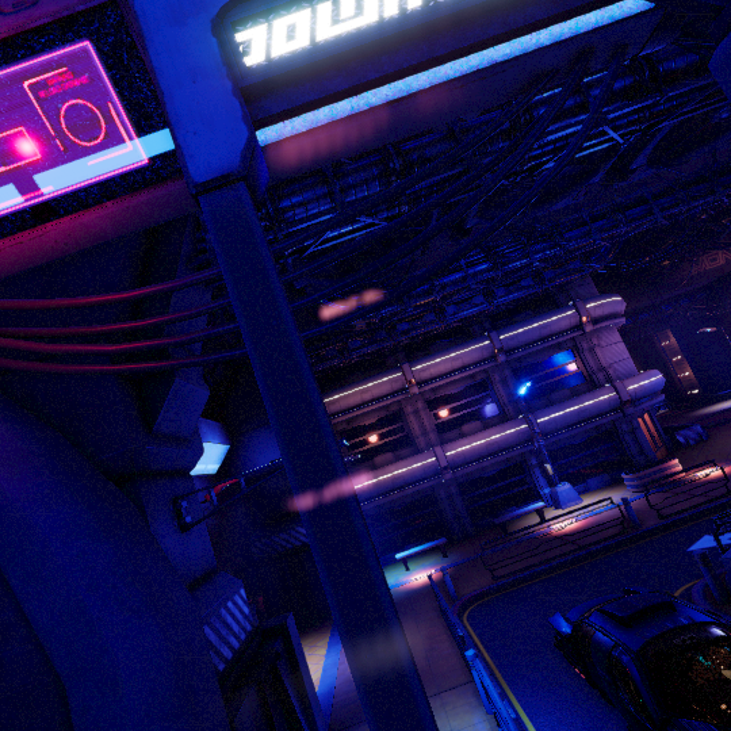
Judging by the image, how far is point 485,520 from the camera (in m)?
22.3

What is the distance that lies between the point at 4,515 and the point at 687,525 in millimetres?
17752

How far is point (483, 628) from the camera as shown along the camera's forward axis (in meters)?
11.9

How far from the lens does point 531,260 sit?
16.7m

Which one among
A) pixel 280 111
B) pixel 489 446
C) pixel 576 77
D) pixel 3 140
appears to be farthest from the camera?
pixel 489 446

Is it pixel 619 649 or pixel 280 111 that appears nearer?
pixel 280 111

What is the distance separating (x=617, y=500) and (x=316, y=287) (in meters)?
15.9

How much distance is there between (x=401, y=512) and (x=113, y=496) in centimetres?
1918

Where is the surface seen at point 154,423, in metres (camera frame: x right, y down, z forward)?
(-3.47, 0.95, 6.90)

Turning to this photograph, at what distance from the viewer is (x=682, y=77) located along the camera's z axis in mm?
9022

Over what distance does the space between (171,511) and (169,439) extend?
4.09 ft

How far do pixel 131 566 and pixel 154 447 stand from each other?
2.73 metres

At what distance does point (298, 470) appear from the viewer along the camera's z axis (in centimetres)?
141

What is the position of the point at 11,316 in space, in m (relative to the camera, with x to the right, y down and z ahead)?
(-5.64, -0.78, 6.63)

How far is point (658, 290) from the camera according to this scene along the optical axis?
33.2m

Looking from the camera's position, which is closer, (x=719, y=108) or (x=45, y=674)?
(x=45, y=674)

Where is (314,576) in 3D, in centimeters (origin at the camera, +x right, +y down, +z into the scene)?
(-210, 860, 1719)

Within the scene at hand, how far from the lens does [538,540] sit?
685 inches

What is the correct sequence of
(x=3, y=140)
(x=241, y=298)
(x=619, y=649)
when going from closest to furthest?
(x=241, y=298), (x=3, y=140), (x=619, y=649)

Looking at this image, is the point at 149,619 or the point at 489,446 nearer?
the point at 149,619

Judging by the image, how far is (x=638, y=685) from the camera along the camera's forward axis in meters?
5.74

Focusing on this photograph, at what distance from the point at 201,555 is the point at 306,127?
279 inches

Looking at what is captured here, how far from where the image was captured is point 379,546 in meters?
22.2
